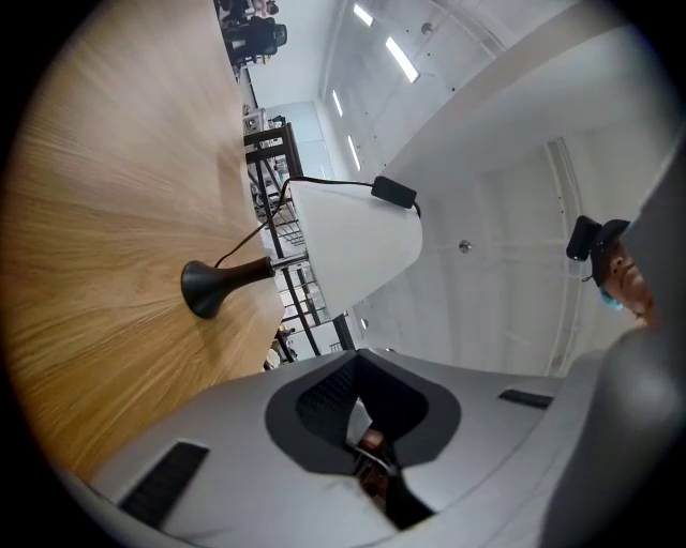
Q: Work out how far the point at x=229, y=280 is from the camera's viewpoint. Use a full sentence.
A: The picture puts the point at x=229, y=280 at a depth of 23 cm.
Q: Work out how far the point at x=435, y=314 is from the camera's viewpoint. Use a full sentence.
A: The picture puts the point at x=435, y=314 at a depth of 379 cm.
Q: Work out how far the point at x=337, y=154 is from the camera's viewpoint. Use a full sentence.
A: The picture puts the point at x=337, y=154 at a depth of 503 cm.
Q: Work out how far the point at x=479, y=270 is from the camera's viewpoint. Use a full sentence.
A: The picture puts the point at x=479, y=270 at a depth of 236 cm.
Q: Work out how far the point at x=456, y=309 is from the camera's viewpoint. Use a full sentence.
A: The picture puts the point at x=456, y=309 at a depth of 314 cm.
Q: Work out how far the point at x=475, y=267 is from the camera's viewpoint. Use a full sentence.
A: The picture puts the point at x=475, y=267 at a depth of 244 cm.
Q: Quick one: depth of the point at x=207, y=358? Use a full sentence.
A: From the lens, the point at x=207, y=358 is about 19 cm away.
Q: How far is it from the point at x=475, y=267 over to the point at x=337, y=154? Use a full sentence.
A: Between the point at x=475, y=267 and the point at x=337, y=154, the distance is 554 cm.
